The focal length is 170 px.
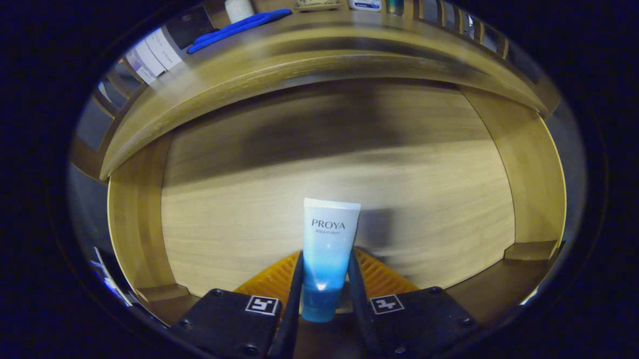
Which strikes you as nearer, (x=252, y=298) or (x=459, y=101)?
(x=252, y=298)

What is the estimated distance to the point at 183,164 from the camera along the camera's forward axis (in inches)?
7.25

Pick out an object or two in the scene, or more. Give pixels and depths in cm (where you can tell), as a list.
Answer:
- white-to-blue cosmetic tube [327,247]
- open wooden drawer [425,182]: 14.6 cm
- white bottle [239,7]

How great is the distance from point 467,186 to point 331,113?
0.180 metres

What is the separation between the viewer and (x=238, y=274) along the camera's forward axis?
5.46 inches

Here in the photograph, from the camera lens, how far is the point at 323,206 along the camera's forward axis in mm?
109

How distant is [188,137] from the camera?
0.199m

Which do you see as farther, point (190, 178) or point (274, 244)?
point (190, 178)

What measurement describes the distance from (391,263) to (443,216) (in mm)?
74

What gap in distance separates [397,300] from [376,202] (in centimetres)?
10.1

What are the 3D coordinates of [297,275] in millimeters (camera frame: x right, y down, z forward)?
(-16, 74, 100)

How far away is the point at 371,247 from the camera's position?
13.7 centimetres

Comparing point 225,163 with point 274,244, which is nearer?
point 274,244

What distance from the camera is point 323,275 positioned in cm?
11.1

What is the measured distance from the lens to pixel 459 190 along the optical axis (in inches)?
5.49

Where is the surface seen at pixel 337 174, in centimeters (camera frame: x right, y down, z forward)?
(1.6, -0.5, 15.7)

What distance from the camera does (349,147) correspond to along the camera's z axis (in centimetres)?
16.4
